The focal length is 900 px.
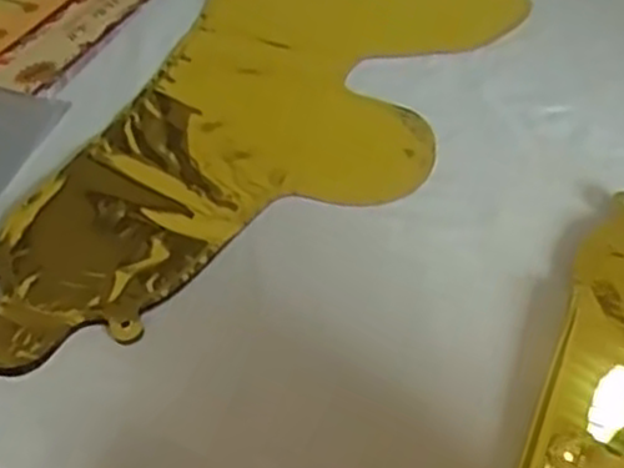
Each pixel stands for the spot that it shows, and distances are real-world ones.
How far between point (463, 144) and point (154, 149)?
186 mm

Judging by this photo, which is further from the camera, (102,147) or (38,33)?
(38,33)

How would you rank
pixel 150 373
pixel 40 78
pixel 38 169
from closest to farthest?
pixel 150 373
pixel 38 169
pixel 40 78

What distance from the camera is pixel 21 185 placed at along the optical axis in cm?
51.9

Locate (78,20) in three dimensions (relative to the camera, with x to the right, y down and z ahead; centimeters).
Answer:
(-16.8, -15.3, 63.8)

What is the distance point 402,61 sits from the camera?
595mm

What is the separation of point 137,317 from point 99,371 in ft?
0.115

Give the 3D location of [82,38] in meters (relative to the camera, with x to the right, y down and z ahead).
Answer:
(-0.161, -0.138, 0.623)

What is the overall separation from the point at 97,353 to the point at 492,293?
19.6 cm

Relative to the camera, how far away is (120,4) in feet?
2.152

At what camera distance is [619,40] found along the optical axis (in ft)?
1.968

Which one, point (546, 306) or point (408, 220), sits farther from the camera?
point (408, 220)

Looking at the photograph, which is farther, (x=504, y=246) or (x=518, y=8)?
(x=518, y=8)

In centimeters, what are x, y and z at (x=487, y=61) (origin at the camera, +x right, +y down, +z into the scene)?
(11.5, -11.3, 59.3)

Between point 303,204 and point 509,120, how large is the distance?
0.478 ft

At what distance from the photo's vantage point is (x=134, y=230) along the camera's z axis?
0.482 meters

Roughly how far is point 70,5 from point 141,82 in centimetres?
10.4

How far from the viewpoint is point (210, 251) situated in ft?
1.558

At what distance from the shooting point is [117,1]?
65.7cm

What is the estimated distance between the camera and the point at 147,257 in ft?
1.542

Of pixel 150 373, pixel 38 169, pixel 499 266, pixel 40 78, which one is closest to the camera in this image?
pixel 150 373

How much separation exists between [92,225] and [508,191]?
230 millimetres

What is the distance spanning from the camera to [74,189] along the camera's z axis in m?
0.499
